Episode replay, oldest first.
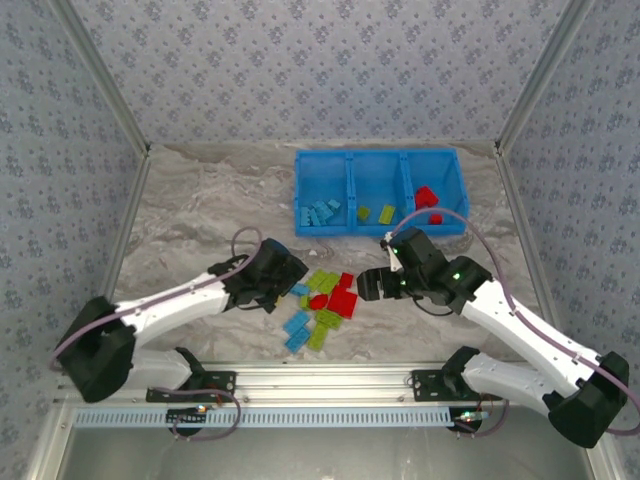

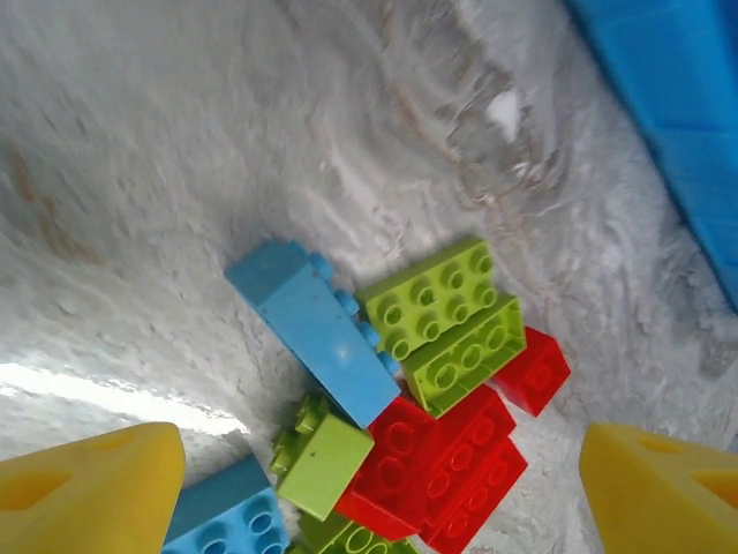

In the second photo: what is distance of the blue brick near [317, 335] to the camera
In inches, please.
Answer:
It's roughly 5.2 in from the lens.
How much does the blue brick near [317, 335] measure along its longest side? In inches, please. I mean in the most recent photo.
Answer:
Around 2.7 in long.
